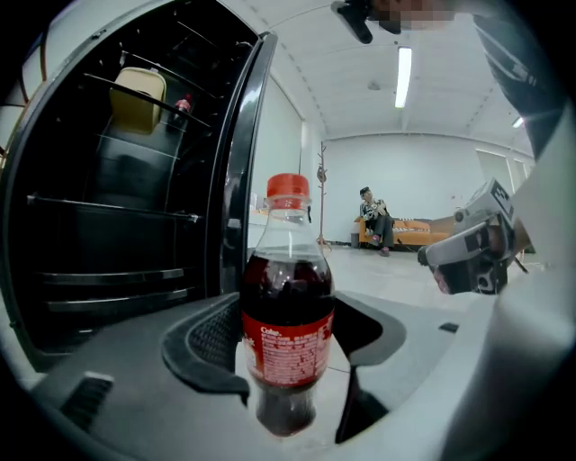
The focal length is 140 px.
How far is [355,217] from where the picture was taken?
2.812 meters

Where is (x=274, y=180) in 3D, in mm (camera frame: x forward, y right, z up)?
(103, -10, 38)

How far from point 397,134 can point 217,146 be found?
4.074m

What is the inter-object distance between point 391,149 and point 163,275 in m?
3.953

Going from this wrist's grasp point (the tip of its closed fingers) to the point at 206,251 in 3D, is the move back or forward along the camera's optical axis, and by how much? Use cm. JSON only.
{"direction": "forward", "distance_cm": 11.7}

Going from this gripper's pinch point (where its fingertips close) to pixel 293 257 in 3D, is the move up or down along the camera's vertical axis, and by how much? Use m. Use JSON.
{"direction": "up", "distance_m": 0.035}

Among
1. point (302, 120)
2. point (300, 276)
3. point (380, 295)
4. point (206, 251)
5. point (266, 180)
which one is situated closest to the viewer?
point (300, 276)

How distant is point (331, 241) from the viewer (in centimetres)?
301.4

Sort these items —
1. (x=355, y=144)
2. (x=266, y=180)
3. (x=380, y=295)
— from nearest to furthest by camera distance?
(x=380, y=295) → (x=266, y=180) → (x=355, y=144)

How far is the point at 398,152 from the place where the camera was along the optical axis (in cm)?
235.6

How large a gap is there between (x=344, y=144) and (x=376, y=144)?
2.601 feet

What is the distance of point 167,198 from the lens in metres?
0.365

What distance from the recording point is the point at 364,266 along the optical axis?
102.0cm

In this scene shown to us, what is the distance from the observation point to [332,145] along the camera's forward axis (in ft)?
10.093

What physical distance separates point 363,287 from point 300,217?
688mm

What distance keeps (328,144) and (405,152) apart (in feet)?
6.238

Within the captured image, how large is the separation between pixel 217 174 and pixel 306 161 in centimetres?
245.8

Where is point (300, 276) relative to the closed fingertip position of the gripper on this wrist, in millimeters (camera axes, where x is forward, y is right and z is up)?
(-26, 0, 23)

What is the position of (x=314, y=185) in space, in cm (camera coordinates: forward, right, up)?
(239.1, 50.6, 79.6)

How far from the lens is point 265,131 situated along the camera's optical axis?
4.699ft

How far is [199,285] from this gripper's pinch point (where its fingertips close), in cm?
23.1

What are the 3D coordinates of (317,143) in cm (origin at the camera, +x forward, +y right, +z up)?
(256.4, 64.2, 179.7)

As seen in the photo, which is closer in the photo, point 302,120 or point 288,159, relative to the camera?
point 288,159

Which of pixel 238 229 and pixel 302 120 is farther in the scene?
pixel 302 120

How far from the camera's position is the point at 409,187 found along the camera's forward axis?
2278mm

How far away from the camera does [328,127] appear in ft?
9.602
